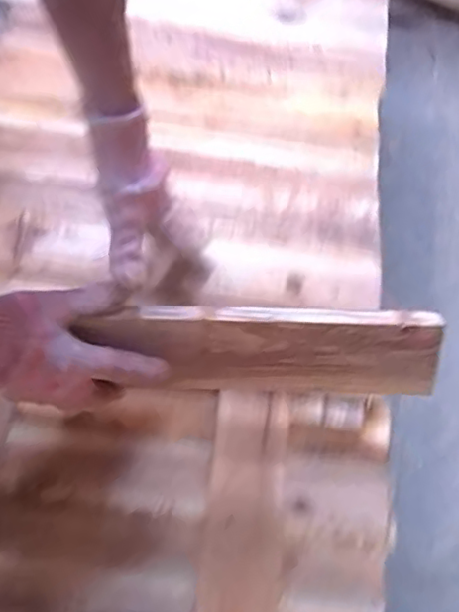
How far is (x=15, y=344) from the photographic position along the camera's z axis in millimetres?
449

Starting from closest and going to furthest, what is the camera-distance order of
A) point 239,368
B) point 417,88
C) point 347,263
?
point 239,368 < point 347,263 < point 417,88

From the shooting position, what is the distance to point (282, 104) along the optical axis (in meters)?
0.713

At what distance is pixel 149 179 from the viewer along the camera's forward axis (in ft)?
1.558

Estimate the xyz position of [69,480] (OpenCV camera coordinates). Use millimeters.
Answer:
(-157, 169, 612)

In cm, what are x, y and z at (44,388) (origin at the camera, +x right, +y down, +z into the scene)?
(-14.8, 6.4, 48.9)

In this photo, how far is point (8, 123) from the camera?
0.666 meters

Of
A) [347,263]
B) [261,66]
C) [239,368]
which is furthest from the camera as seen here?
[261,66]

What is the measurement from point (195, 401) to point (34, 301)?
0.228 m

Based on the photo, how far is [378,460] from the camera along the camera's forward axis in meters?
0.641

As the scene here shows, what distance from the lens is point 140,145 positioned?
467 millimetres

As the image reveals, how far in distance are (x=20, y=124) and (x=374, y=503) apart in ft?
1.796

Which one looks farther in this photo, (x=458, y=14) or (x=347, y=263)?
(x=458, y=14)

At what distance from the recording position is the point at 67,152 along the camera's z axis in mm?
661

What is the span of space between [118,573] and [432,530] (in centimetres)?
45.8

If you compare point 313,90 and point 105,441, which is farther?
point 313,90

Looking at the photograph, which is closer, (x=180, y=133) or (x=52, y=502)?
(x=52, y=502)

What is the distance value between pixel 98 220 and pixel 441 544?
607mm

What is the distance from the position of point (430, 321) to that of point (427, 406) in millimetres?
457

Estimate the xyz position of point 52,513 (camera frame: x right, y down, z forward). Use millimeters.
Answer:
(-170, 195, 598)

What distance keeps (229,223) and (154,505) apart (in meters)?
0.292

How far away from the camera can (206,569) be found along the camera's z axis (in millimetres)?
580

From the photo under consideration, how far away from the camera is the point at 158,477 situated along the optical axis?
617 millimetres
